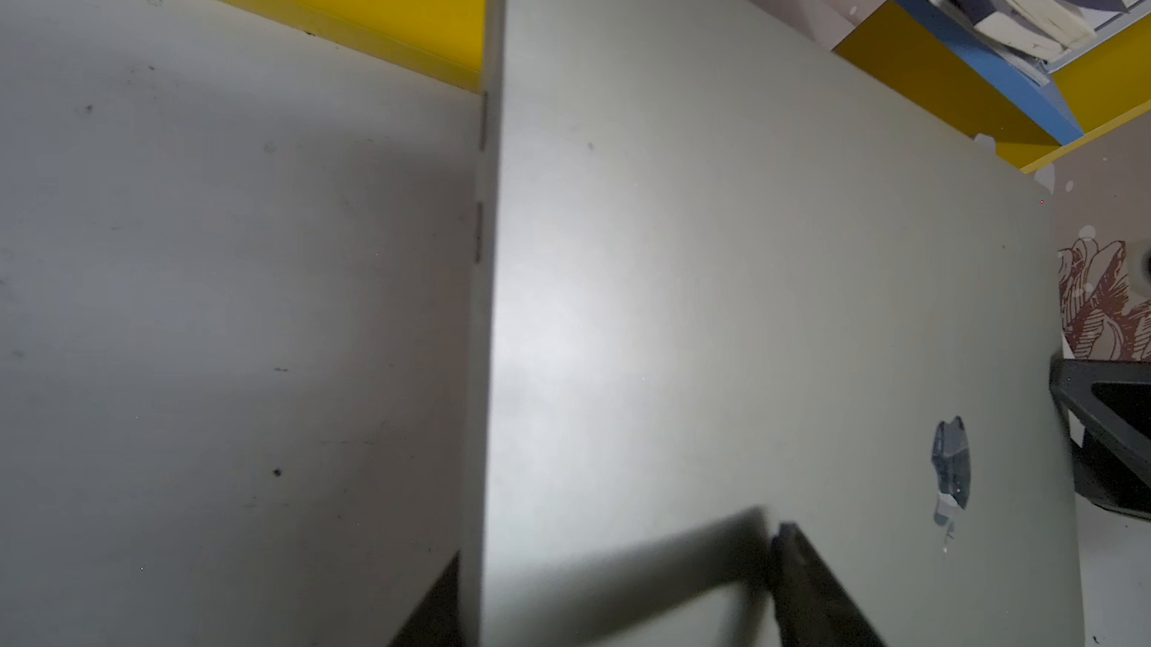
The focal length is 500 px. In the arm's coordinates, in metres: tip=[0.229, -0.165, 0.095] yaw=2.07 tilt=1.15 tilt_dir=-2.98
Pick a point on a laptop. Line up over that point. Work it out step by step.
Laptop: at (768, 338)
Spot straight below the gripper: (643, 544)
Offset right in the picture ≈ 0.010 m
Offset up in the picture ≈ 0.032 m
Picture right, in the arm's axes = (cos(yaw), sin(yaw)) = (cos(2.07), sin(2.07)) = (-0.479, 0.878)
Picture up, in the arm's axes = (-sin(yaw), cos(yaw)) = (-0.878, -0.479)
Move = offset right · picture right + offset up · picture up = 0.010 · (-0.479, 0.878) + 0.032 · (-0.878, -0.479) = (-0.033, -0.007) m
Target = tip + move = (0.229, -0.165) + (-0.033, -0.007) = (0.196, -0.172) m
Length of the move = √((-0.033)² + (-0.007)²) = 0.034 m
Lined up to begin with (within 0.02 m)? 0.034 ≥ 0.02, so no
